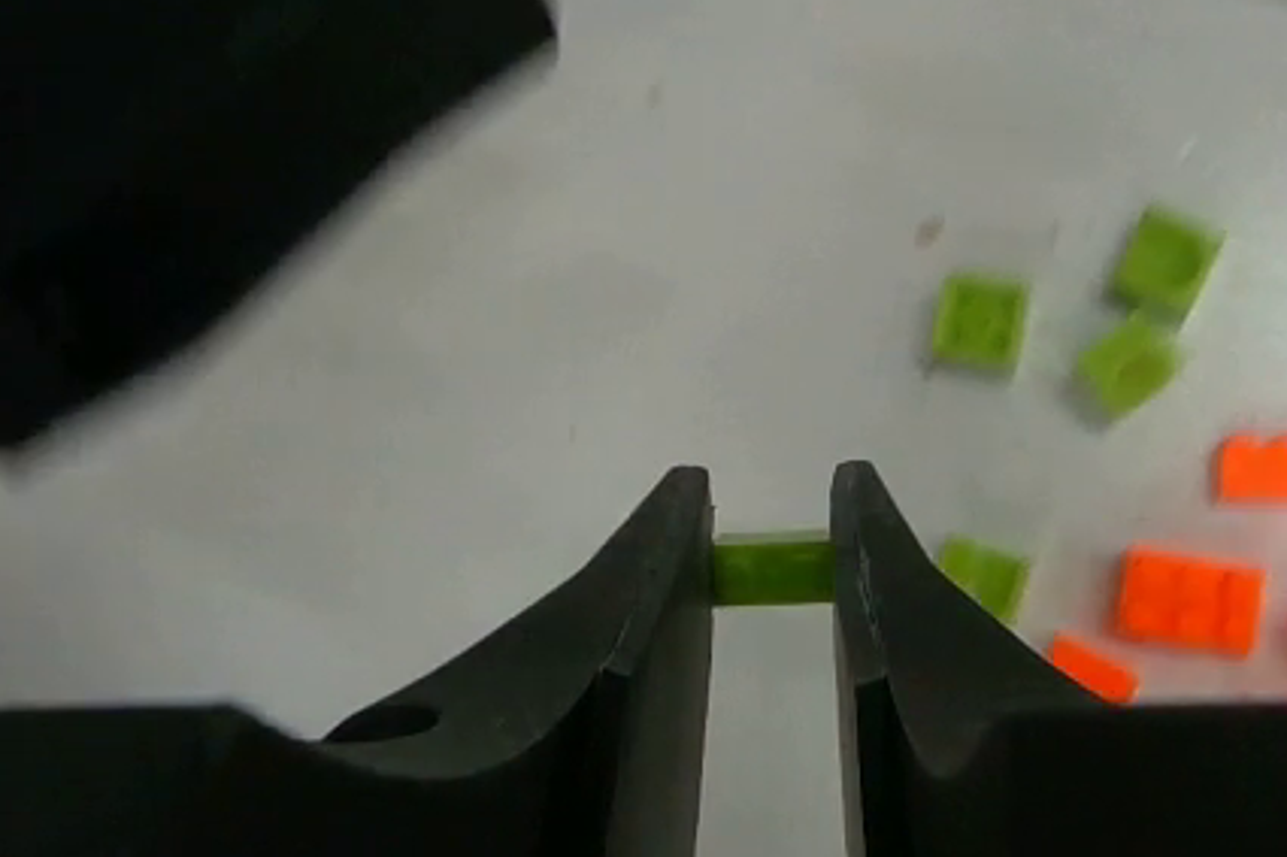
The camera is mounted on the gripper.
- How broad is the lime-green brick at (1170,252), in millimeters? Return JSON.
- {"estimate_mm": 16}
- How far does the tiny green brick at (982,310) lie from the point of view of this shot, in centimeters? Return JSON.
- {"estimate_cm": 22.8}
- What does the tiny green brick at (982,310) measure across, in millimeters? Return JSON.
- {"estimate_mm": 17}
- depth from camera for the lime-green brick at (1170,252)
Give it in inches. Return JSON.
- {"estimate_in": 8.8}
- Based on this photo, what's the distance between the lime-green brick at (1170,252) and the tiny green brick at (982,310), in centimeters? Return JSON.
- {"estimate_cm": 3.6}
